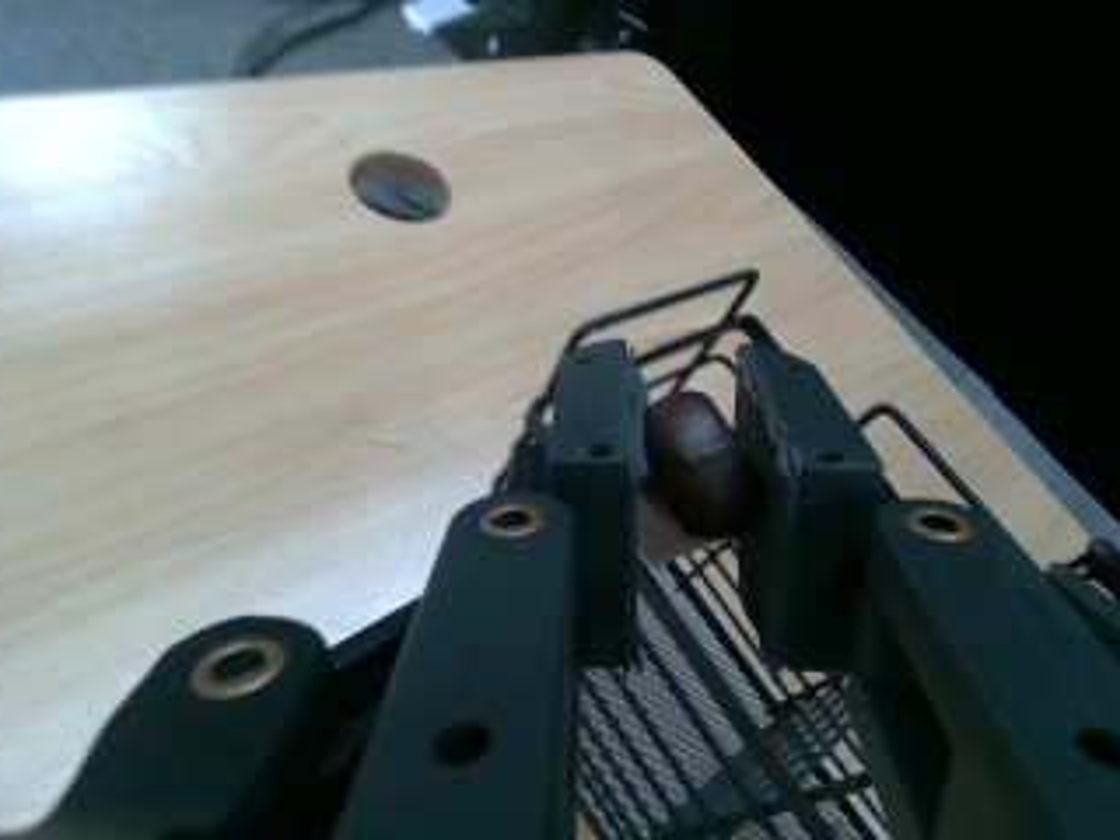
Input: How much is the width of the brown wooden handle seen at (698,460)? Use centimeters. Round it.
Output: 1 centimeter
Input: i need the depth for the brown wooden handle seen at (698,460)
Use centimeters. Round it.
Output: 10 centimeters
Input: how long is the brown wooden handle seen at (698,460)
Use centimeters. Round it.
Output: 2 centimeters
